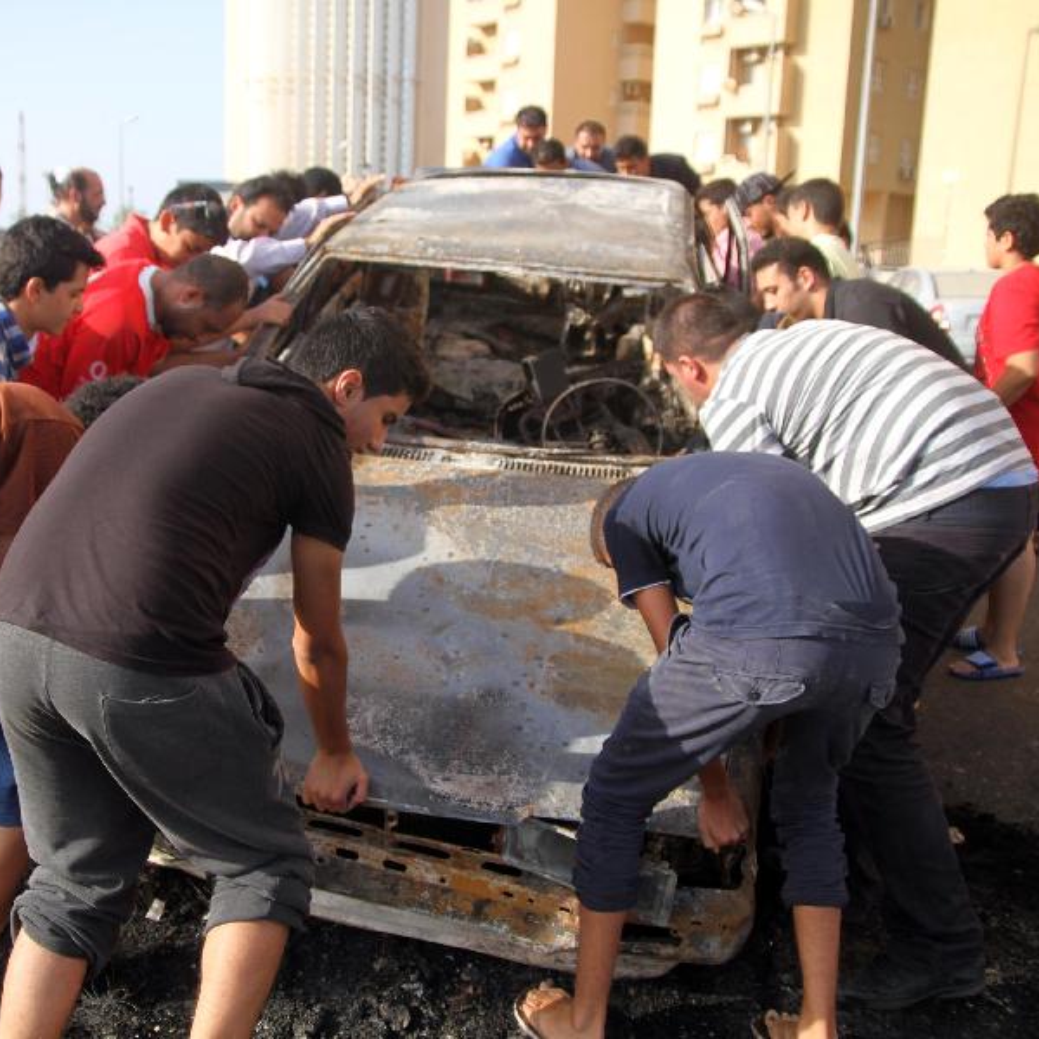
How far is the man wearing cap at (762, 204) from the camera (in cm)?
583.2
